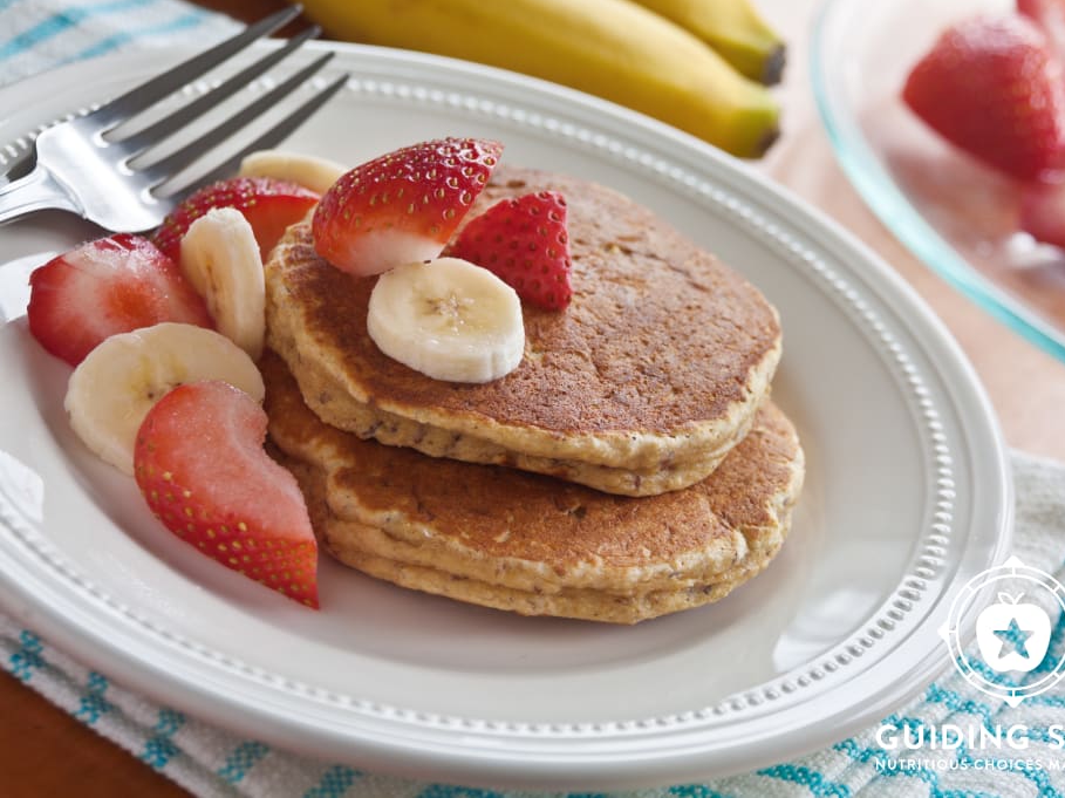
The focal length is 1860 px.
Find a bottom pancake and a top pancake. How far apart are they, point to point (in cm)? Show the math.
Bottom pancake: pixel (537, 522), depth ≈ 35.0 cm
Top pancake: pixel (577, 369), depth ≈ 36.2 cm
Offset across the image ≈ 3.0 cm
Depth offset = 36.2 - 35.0 = 1.2 cm
Straight-line distance = √(offset across the image² + depth offset²) = √(3.0² + 1.2²) = 3.2 cm
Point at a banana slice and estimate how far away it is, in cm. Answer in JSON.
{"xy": [148, 381], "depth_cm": 34.9}
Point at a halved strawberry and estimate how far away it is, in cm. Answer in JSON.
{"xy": [227, 488], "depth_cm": 32.9}
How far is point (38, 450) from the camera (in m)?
0.33
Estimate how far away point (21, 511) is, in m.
0.32
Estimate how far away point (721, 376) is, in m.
0.38
